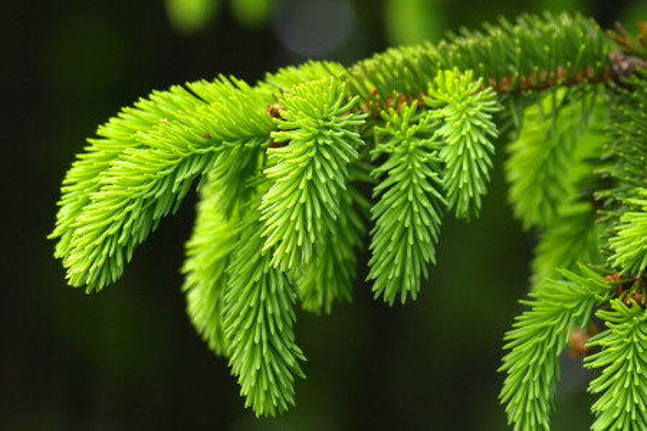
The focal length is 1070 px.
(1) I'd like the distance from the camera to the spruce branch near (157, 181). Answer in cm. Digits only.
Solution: 29.9
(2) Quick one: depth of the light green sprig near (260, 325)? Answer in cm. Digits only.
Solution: 29.5
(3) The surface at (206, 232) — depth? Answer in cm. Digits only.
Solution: 34.9
